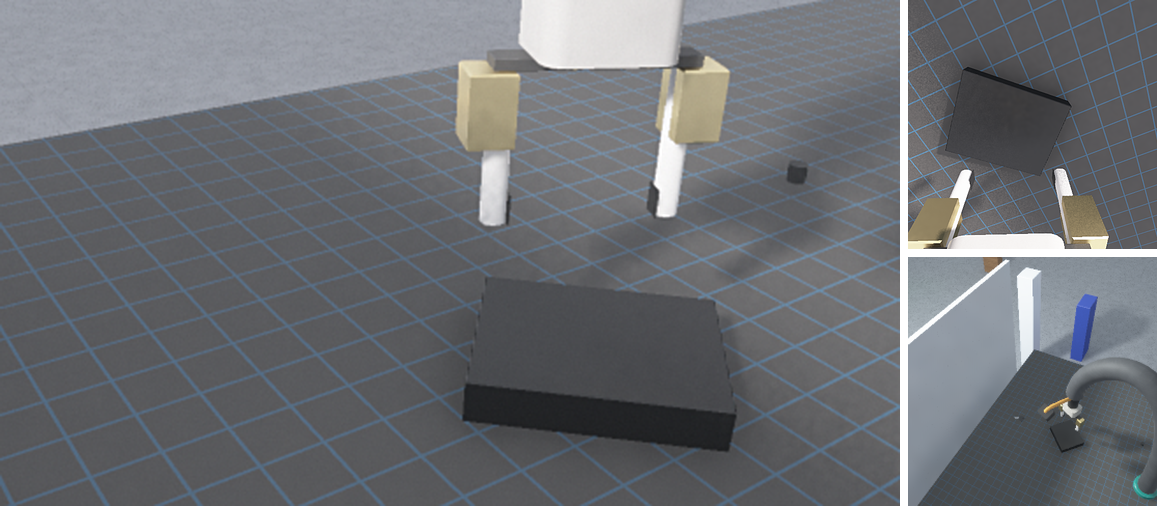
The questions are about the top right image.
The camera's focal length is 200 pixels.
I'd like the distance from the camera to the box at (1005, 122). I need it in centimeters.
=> 23.5cm
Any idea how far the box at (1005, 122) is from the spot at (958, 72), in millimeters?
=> 78mm
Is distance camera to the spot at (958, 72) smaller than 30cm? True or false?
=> true
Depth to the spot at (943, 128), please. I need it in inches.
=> 10.2in
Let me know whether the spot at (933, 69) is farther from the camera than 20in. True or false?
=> false
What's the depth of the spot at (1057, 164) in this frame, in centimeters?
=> 28.9cm
